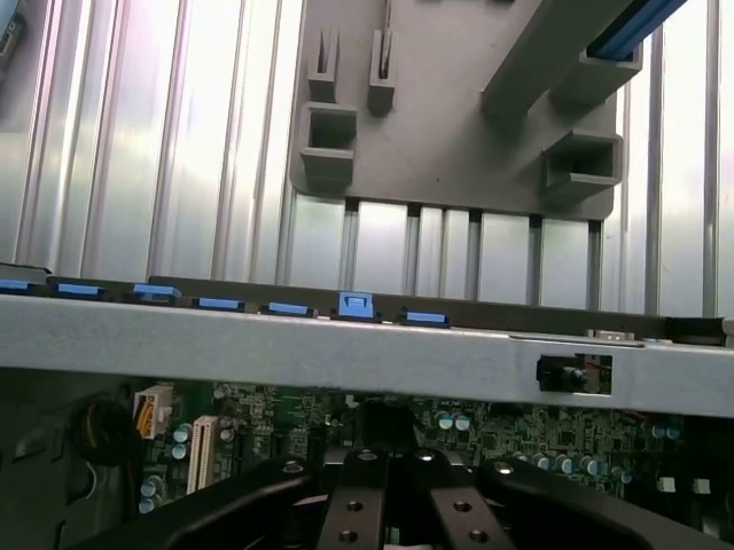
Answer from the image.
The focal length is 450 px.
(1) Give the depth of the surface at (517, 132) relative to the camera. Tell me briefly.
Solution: Roughly 29.0 cm.
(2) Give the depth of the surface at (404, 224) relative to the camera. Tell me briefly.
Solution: Roughly 28.7 cm.
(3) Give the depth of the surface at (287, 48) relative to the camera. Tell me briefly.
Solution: Roughly 29.2 cm.
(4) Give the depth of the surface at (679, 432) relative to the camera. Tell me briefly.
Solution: Roughly 25.7 cm.
